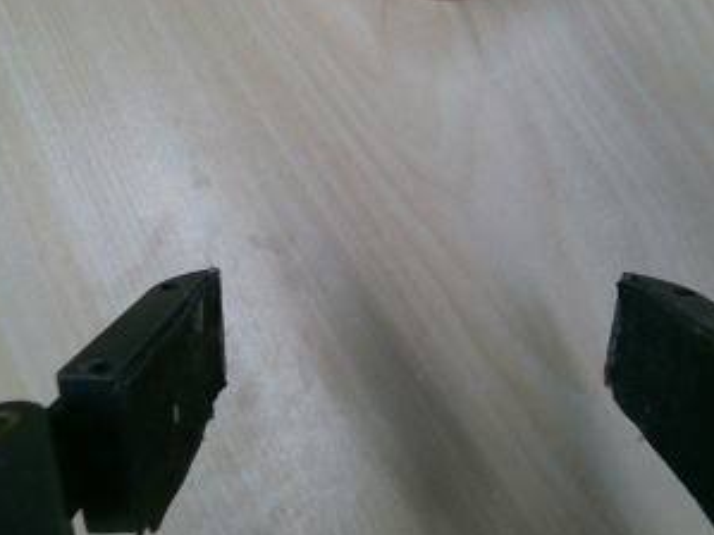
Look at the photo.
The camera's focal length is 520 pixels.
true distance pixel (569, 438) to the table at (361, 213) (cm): 7.4
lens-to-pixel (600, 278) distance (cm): 12.4
